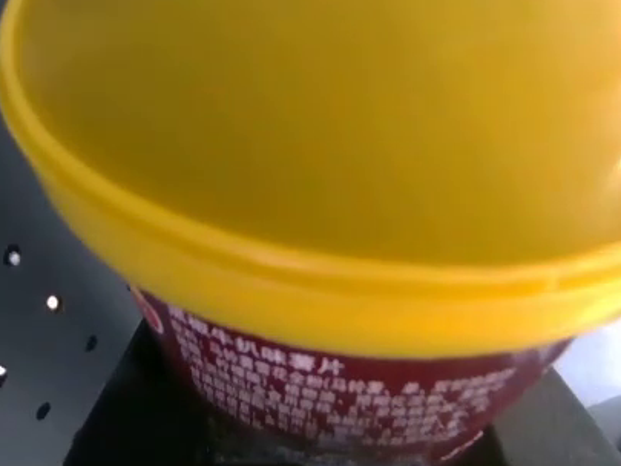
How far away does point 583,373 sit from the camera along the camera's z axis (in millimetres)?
246

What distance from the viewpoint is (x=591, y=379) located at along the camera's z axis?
9.60 inches

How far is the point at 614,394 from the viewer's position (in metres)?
0.239

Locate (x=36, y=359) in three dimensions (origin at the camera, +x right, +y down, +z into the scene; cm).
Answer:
(-7.6, 3.5, 13.4)

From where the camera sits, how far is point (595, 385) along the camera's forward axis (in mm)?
242

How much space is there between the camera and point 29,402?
0.136 metres

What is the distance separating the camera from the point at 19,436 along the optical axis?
135 mm

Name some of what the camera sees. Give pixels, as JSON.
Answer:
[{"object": "can", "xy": [400, 201]}]

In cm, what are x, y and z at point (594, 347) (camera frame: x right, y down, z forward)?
(14.0, 5.7, 25.5)

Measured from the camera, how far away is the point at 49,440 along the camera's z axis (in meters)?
0.148

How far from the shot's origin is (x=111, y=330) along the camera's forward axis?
16.4cm
